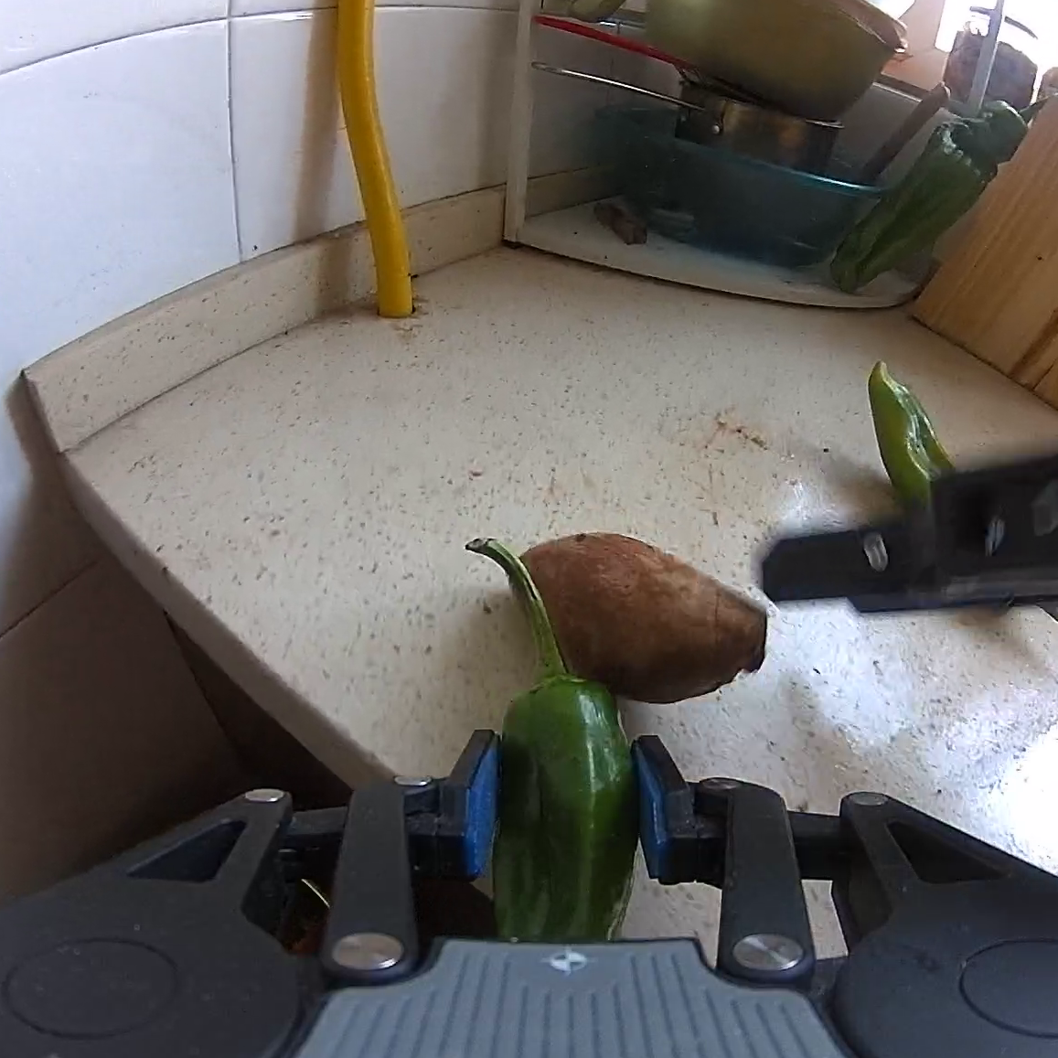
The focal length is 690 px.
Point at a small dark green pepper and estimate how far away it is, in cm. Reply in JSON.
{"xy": [568, 787], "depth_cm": 12.4}
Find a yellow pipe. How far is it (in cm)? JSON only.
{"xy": [359, 32], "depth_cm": 23.1}
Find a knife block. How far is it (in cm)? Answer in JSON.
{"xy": [1025, 288], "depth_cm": 36.8}
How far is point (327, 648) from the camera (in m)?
0.187
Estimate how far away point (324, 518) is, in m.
0.223
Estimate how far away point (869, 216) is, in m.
0.383
